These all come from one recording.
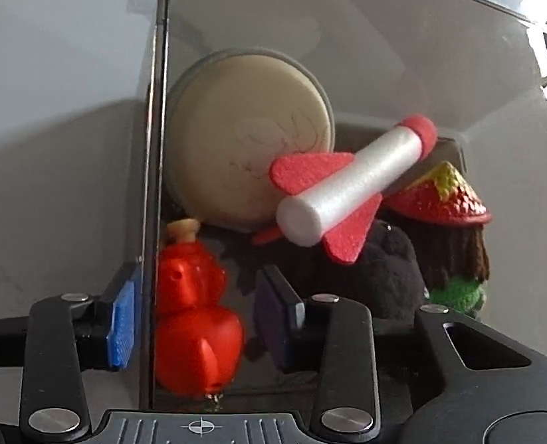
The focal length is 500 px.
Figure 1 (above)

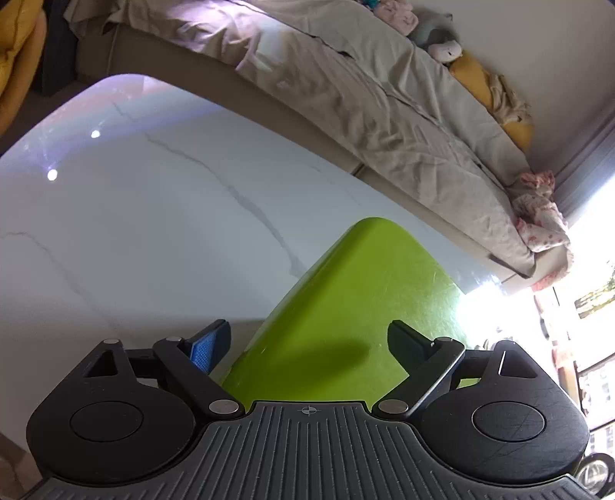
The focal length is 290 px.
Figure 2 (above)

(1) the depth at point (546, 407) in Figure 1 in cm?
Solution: 6.5
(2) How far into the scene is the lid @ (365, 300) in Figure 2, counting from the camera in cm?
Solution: 15.7
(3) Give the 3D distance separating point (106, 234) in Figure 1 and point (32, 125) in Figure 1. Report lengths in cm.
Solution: 8.4
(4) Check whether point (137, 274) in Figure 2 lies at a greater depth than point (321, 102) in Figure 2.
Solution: No
